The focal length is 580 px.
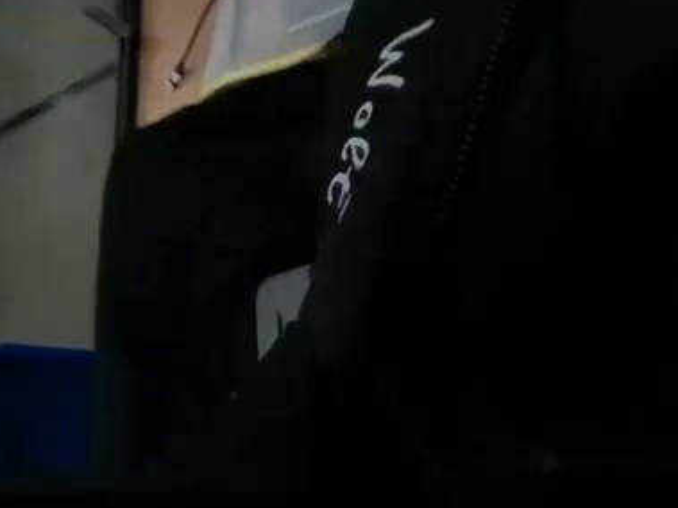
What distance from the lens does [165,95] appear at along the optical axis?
0.653 metres

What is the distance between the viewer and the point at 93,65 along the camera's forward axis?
2233mm

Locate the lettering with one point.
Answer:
[356, 147]

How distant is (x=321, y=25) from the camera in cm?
56.8

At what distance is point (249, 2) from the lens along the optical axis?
62.3 centimetres

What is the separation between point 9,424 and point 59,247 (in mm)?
952

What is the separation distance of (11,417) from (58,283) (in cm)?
84.7

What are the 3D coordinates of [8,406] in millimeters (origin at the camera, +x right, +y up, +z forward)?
(-765, -356, 1251)

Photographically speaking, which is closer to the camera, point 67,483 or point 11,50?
point 67,483

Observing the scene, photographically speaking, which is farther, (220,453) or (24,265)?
(24,265)

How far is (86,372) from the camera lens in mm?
1447

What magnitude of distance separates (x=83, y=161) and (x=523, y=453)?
2.307 metres

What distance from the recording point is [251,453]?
0.196ft

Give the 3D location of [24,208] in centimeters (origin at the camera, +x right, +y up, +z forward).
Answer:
(-128.5, 18.6, 221.2)

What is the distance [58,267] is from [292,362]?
2200 millimetres

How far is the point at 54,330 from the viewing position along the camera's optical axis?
195.4 cm

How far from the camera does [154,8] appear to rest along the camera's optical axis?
70.1 cm

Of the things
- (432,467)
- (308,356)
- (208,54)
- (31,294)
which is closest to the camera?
(432,467)
